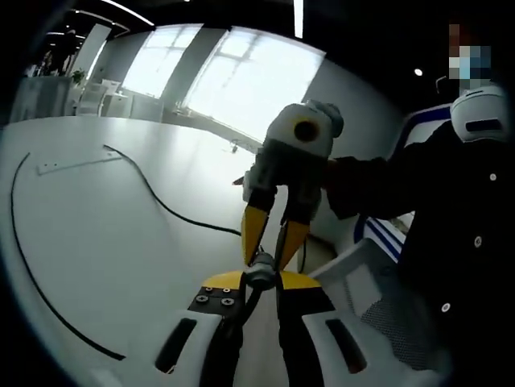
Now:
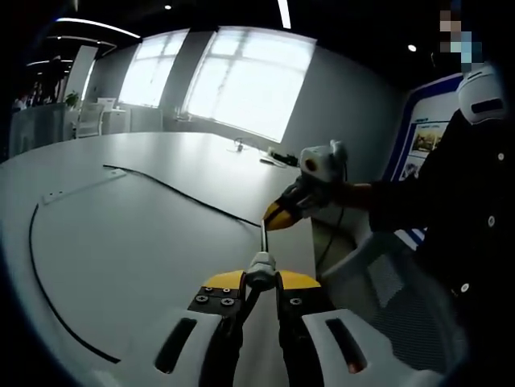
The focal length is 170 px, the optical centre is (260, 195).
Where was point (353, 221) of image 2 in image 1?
[338, 235]
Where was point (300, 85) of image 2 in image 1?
[303, 94]
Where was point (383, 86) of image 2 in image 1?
[384, 106]
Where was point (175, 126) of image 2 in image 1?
[174, 119]
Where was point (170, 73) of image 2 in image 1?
[177, 66]
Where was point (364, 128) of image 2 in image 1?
[359, 145]
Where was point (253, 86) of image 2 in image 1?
[256, 90]
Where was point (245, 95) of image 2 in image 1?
[246, 98]
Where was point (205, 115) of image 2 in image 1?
[205, 113]
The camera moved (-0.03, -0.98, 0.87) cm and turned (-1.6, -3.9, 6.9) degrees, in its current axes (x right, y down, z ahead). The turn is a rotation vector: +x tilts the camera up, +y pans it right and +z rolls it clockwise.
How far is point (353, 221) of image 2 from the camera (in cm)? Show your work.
Match in image 1: (338, 235)
Lens distortion: too large to triangulate
Estimated depth ~ 239.2 cm
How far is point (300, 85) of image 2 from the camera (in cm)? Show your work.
Match in image 1: (303, 94)
Lens distortion: too large to triangulate
Estimated depth ~ 207.0 cm
